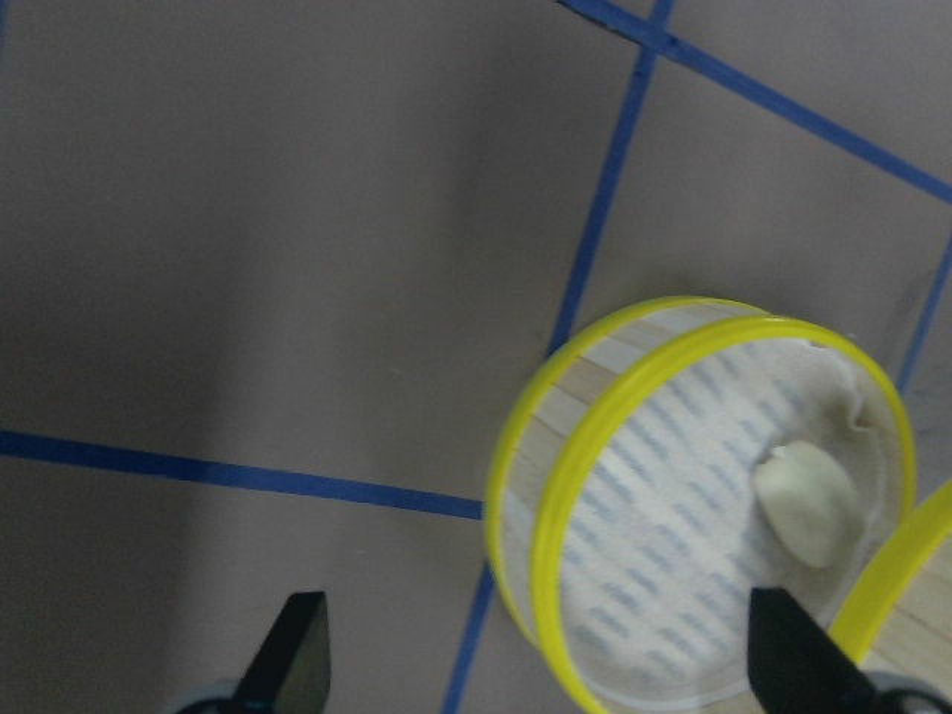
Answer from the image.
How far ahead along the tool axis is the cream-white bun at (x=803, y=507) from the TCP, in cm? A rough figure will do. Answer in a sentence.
Depth-wise, along the approach, the cream-white bun at (x=803, y=507) lies in front of the fingers by 16 centimeters.

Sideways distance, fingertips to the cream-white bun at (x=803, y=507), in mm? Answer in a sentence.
The arm's lateral step to align the jaws with the cream-white bun at (x=803, y=507) is 138 millimeters to the right.

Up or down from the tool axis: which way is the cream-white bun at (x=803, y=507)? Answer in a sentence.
In the gripper's own frame, pointing straight at the cream-white bun at (x=803, y=507) requires the gripper to move down.

